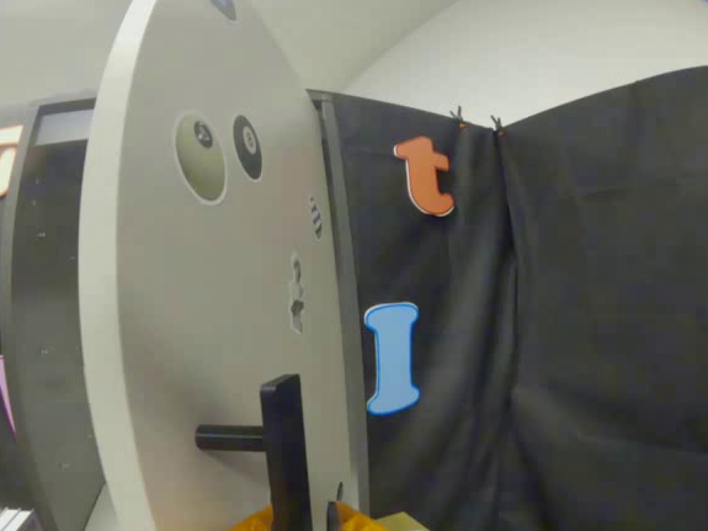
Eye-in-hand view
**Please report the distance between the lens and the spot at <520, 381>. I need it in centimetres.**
111.5 centimetres

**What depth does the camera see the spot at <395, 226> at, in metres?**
1.085 metres

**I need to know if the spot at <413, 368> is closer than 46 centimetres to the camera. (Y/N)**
N

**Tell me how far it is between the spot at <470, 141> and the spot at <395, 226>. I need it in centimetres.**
46.1 centimetres

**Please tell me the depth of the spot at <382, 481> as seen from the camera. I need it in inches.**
37.5 inches

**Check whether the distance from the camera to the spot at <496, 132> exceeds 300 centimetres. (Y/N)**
N

